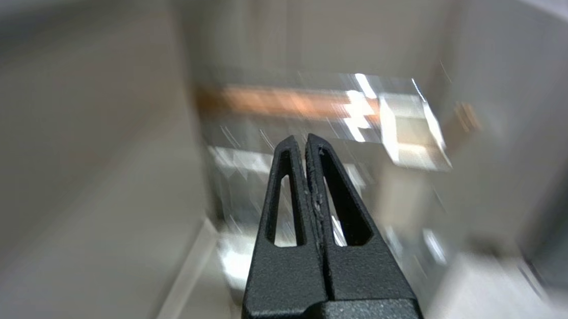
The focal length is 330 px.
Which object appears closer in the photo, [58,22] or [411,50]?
[58,22]

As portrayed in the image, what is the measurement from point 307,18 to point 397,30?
0.189 m

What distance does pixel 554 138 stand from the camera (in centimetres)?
75.1

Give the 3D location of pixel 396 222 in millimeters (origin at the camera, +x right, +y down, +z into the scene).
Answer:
(202, 114, 596)

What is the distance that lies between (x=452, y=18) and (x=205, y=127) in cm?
52.2

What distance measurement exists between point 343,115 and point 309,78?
0.255 meters

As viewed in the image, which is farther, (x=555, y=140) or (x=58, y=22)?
(x=555, y=140)

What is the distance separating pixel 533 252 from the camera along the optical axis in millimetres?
924

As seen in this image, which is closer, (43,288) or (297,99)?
(43,288)

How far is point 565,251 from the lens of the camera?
2.766 ft

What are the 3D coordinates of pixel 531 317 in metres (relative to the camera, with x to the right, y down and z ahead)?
(0.680, 0.435, 0.905)

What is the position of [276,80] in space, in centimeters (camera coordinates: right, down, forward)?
(-2.0, -19.6, 82.1)

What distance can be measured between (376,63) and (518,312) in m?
0.800

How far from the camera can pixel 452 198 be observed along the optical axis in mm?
546

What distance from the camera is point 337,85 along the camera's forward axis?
793 mm

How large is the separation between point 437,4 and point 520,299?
0.852 m

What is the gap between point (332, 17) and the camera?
0.699 m

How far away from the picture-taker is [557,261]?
2.864ft

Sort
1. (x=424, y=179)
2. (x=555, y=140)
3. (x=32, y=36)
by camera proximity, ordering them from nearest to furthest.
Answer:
(x=32, y=36), (x=424, y=179), (x=555, y=140)

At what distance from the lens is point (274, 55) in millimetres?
789

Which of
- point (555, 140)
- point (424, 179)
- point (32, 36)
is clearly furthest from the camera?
point (555, 140)

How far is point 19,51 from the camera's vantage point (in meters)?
0.249

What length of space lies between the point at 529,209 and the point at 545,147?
0.693 ft
